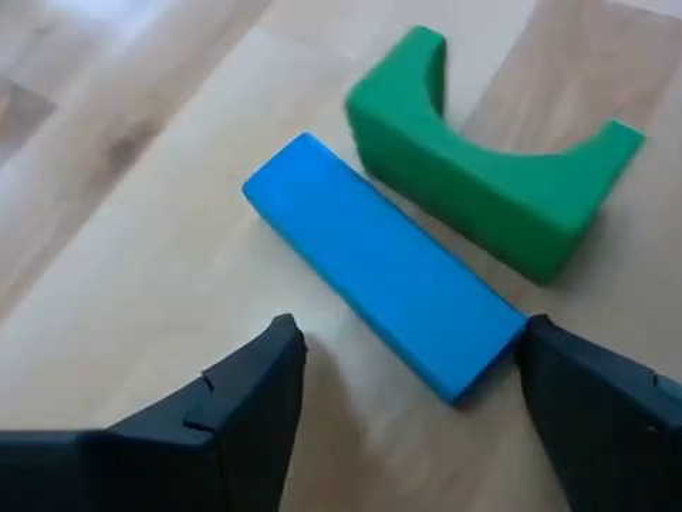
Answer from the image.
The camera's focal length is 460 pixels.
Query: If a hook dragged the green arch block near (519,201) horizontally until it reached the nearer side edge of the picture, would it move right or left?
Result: Right
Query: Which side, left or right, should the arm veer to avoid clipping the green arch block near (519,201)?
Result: Left
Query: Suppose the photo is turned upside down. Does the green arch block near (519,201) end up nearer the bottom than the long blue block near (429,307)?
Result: Yes
